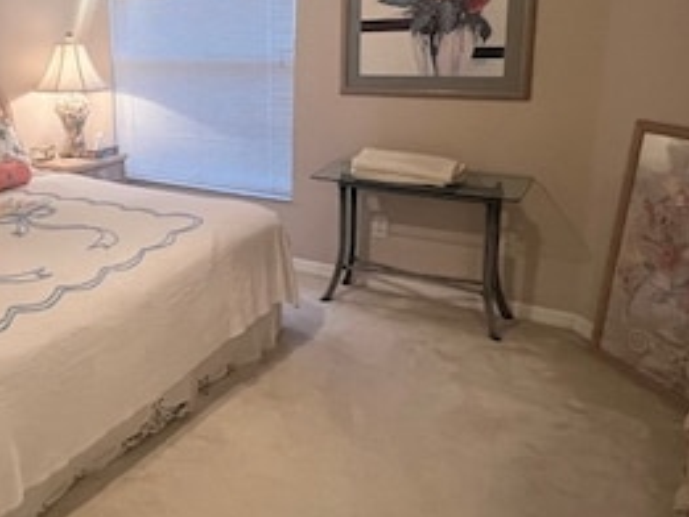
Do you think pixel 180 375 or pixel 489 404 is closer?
pixel 180 375

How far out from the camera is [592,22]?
3096 millimetres

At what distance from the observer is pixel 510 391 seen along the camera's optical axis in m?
2.92

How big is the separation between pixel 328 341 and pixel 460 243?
0.89 m

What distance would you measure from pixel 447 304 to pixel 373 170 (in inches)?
31.2

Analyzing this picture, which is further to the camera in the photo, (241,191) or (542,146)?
(241,191)

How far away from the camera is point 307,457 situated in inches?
93.4

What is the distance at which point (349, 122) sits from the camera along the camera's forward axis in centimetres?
361

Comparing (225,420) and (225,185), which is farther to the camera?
(225,185)

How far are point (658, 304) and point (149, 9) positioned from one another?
9.79 feet

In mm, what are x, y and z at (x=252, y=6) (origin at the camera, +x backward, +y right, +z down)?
(-3612, -529, -1439)

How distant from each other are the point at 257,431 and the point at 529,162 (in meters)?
1.80

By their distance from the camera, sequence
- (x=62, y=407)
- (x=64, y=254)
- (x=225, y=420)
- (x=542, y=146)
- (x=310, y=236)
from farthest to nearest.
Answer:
(x=310, y=236)
(x=542, y=146)
(x=225, y=420)
(x=64, y=254)
(x=62, y=407)

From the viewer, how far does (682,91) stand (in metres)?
2.83

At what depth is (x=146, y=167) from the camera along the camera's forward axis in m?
4.24

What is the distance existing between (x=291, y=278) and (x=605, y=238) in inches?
52.6

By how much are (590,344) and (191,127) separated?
234cm

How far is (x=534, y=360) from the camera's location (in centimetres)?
319

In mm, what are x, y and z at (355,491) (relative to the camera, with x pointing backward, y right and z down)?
(-2249, -16, 699)

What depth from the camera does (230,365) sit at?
110 inches

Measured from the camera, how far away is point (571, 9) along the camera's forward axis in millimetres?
3111

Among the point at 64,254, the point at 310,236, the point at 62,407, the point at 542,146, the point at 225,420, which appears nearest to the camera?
the point at 62,407

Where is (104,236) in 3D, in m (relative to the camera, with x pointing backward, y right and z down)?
(-2.32, -0.89, -0.08)
